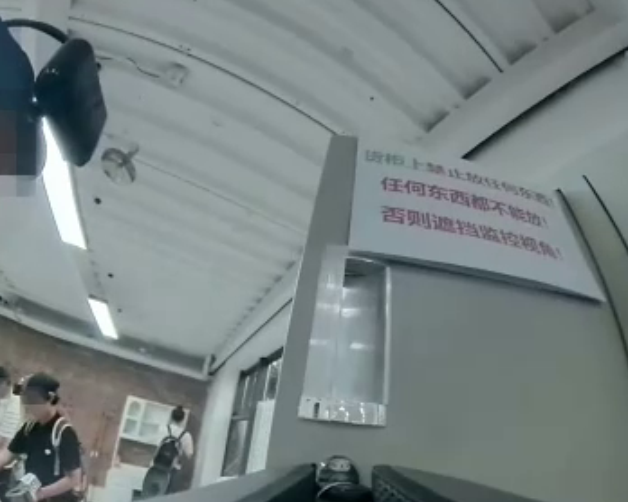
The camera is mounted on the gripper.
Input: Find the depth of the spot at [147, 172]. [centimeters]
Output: 163.9 centimeters
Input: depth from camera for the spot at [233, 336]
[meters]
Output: 3.354 meters
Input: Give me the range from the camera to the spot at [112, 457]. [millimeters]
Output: 2804 millimeters
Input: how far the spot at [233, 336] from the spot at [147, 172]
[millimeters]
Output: 2335 millimeters
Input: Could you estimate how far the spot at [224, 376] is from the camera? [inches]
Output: 141.1 inches
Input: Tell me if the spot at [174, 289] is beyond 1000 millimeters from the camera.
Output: yes
